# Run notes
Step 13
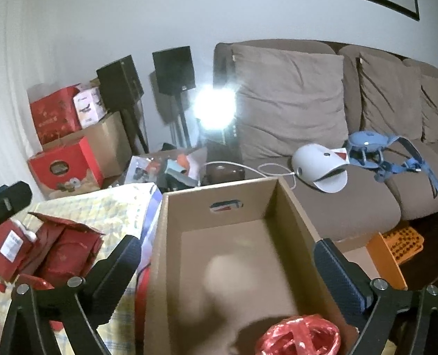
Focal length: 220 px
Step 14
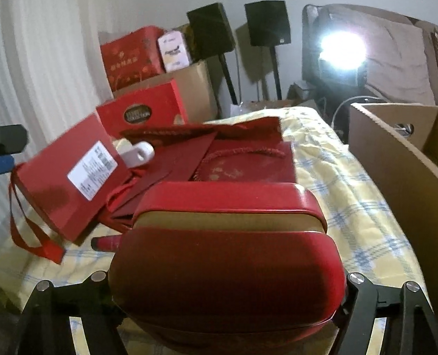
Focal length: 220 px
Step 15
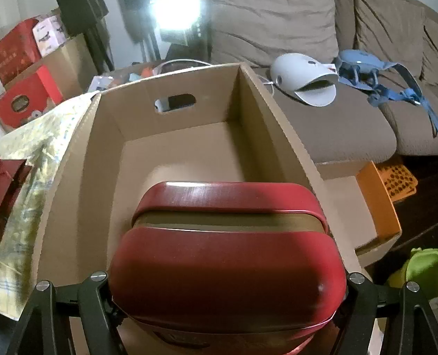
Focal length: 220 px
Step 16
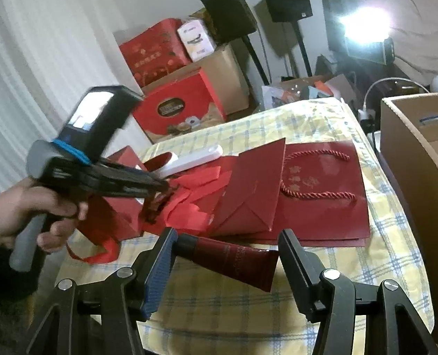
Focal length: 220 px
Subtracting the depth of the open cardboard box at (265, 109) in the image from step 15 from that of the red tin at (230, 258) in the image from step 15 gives -15.4 centimeters.
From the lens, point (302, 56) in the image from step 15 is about 54.4 centimeters away.
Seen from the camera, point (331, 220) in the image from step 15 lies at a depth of 12.0 centimeters.
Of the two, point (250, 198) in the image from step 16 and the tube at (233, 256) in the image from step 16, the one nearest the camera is the tube at (233, 256) in the image from step 16.
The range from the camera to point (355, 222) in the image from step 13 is 56.3 centimeters.
